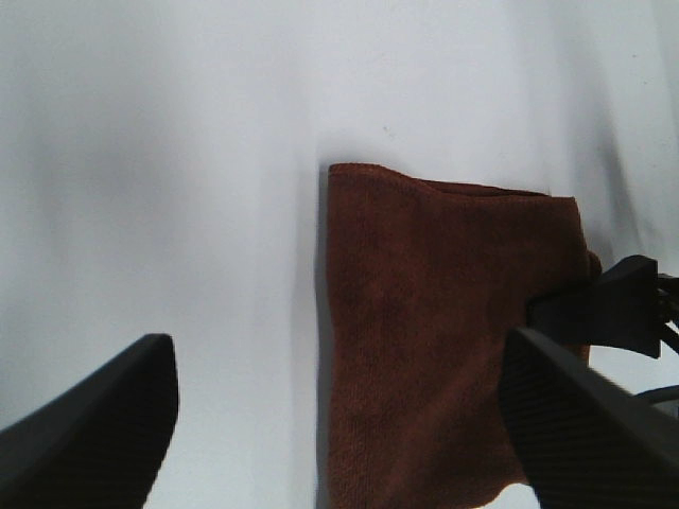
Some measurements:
Depth difference? the point at (639, 297) vs. the point at (135, 376).
=> Approx. 7.9 inches.
Let me know the depth of the towel at (435, 317).
=> Approx. 10.5 inches.
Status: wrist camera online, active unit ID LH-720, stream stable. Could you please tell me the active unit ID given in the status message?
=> The active unit ID is LH-720.
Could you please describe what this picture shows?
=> A reddish-brown cloth lies on a plain pale surface, with two dark, blurry gripper fingers at the bottom of the view and another black mechanical part touching the cloth at the right.
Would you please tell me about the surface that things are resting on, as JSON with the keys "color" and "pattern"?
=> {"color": "pale grey-white", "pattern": "plain"}
